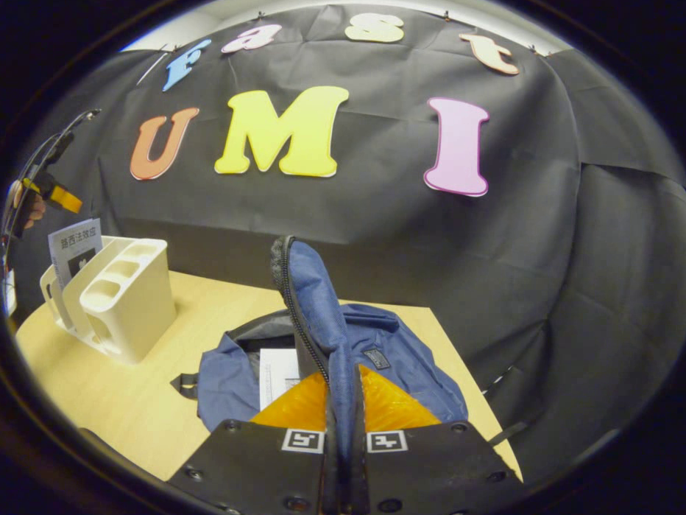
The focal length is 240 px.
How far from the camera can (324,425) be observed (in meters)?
0.072

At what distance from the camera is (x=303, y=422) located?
7.4 cm

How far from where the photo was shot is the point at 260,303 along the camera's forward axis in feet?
1.953

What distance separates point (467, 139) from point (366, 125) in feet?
0.821

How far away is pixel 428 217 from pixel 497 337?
18.16 inches

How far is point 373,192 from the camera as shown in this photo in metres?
0.557

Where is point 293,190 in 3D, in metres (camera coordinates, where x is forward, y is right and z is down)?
(0.587, -0.124, -0.195)

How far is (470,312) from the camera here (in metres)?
0.610

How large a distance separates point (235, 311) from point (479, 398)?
574 millimetres

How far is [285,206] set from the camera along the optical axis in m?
0.597

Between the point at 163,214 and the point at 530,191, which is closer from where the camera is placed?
the point at 530,191

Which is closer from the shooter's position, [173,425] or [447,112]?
[173,425]

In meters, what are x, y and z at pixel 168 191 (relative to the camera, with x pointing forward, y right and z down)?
(0.610, -0.562, -0.264)

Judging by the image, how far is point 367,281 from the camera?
643 millimetres

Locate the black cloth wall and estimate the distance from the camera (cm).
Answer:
(539, 238), 50.6 cm

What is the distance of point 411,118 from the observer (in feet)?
1.648

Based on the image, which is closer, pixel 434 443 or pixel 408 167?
pixel 434 443

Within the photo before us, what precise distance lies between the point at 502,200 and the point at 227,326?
0.746 meters
